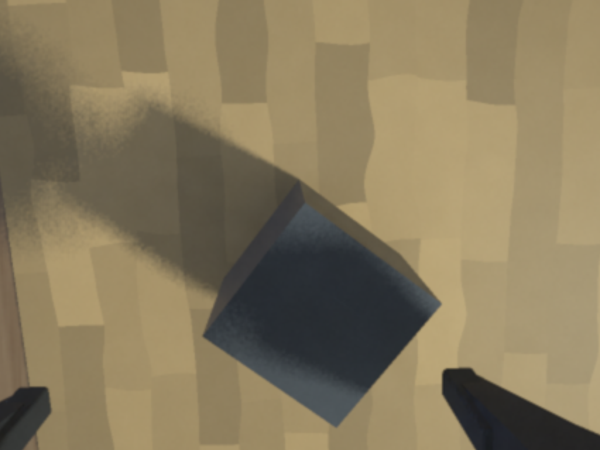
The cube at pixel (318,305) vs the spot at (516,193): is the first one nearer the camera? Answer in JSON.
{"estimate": true}
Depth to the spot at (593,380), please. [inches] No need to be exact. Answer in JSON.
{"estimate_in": 6}
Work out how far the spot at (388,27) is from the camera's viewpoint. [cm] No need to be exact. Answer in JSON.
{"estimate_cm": 13}
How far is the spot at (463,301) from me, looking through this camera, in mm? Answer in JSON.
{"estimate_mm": 147}
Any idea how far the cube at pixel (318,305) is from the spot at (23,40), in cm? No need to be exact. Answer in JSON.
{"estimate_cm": 11}
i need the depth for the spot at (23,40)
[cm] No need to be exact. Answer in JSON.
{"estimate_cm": 12}
